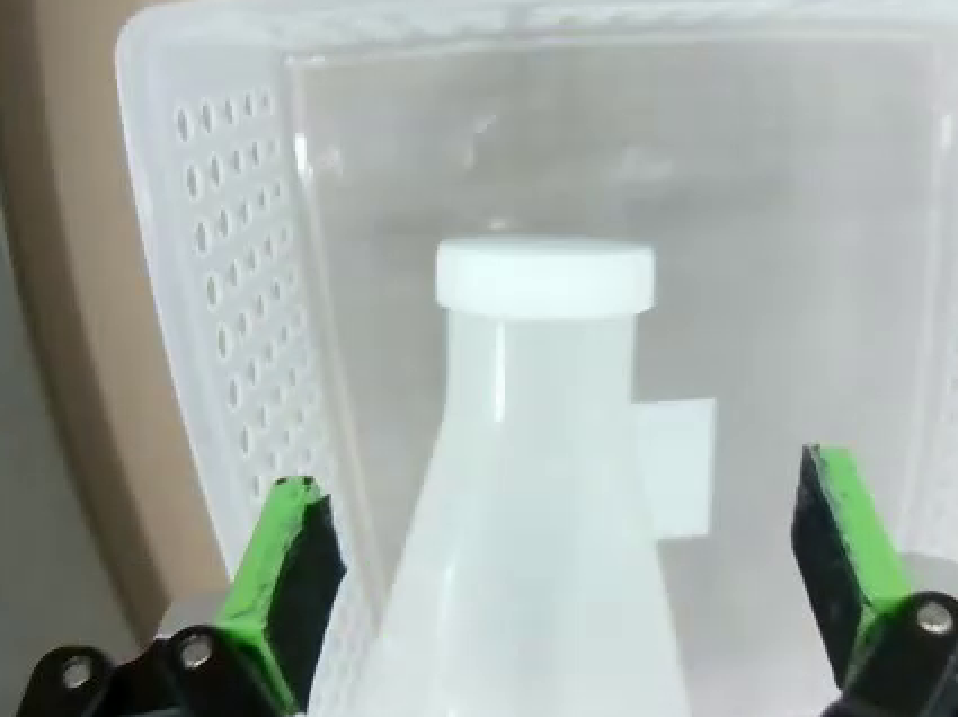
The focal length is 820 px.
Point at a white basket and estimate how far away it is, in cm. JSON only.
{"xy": [868, 143], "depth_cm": 22.1}
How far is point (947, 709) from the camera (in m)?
0.089
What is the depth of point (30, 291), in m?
0.222
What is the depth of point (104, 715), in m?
0.080
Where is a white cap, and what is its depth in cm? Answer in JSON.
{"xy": [488, 276], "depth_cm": 17.7}
